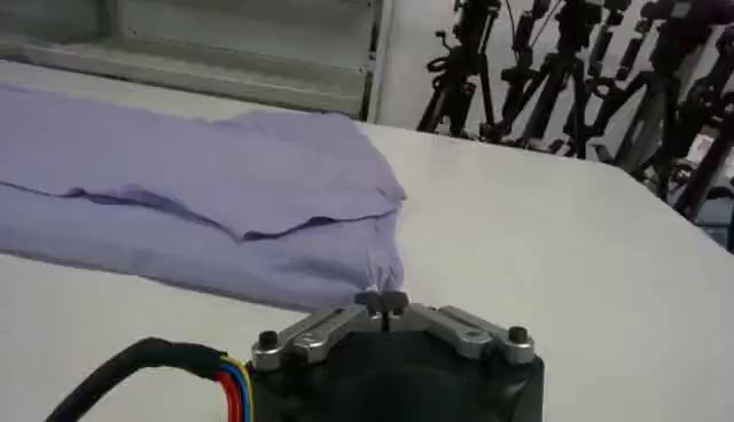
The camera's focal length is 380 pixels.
Relative to the camera, the spot at pixel [361, 287] sits at a depth of 268 millimetres.
The picture puts the spot at pixel [56, 221] at a depth of 279 millimetres.
Judging by eye, the spot at pixel [297, 139] is 500 millimetres from the camera.
The spot at pixel [690, 182] has a depth from the camera of 1076 millimetres.
